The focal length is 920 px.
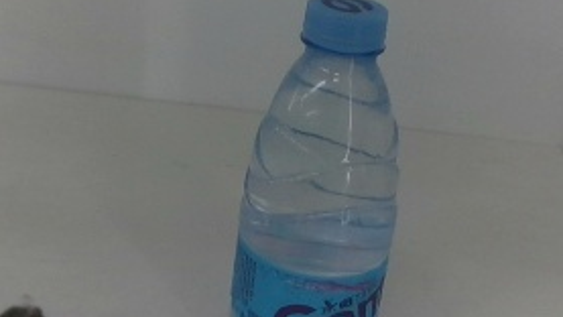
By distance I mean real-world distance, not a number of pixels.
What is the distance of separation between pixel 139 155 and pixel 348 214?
0.248m

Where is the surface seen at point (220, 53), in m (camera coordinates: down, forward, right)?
(-0.072, 0.629, -0.042)

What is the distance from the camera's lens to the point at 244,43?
626 mm

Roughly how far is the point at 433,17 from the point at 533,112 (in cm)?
10.2

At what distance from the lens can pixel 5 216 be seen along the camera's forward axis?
491mm

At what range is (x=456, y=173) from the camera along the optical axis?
24.04 inches

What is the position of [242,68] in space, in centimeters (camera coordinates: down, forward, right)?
(-6.3, 63.4, -2.7)

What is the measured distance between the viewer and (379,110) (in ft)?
1.165

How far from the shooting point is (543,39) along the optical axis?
62.2 cm

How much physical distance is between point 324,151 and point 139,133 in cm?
27.7

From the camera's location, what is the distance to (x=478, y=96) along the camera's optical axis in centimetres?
64.1

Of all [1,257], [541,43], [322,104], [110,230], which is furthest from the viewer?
[541,43]

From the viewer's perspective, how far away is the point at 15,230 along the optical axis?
48.0cm

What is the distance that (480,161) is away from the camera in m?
0.633

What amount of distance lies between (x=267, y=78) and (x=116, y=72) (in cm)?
10.5

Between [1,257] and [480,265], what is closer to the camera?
[1,257]

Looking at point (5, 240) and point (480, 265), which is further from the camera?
point (480, 265)
